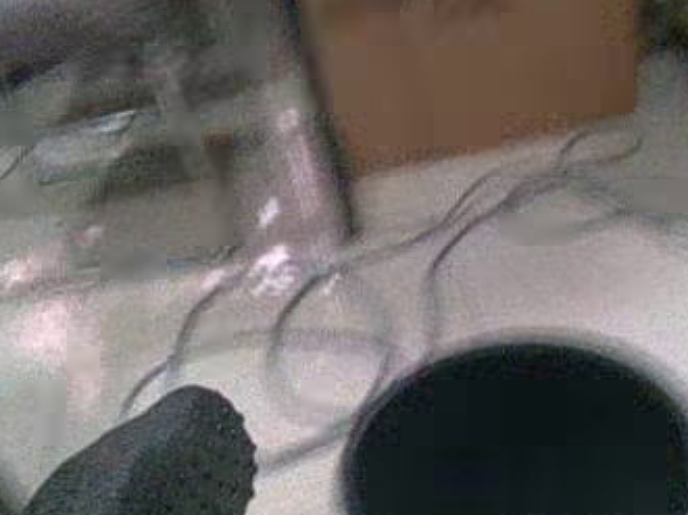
Operator: Point column 34, row 503 is how far from the camera (cm)?
Robot: I'd estimate 7.7 centimeters.
Operator: Point column 226, row 409 vs point column 21, row 9, which is nearer the lens?
Robot: Point column 226, row 409 is closest.
Operator: Depth-wise, which is further back, point column 440, row 365 or point column 505, row 247?
Robot: Point column 505, row 247 is further.
Operator: How much greater is the camera distance to point column 217, row 280 than to point column 124, row 443 (cm)?
Robot: By about 118.7 centimeters.
Operator: How long would a straight line from point column 21, row 9 to point column 34, row 503 be (cm)?
Robot: Approximately 115.8 centimeters.
Operator: If I drew a straight line from point column 505, row 247 to point column 226, row 409, how long would it be (cm)?
Robot: 110.8 centimeters
Operator: Distance from point column 440, row 365 to point column 124, row 443 (cm)?
Robot: Just about 58.1 centimeters.
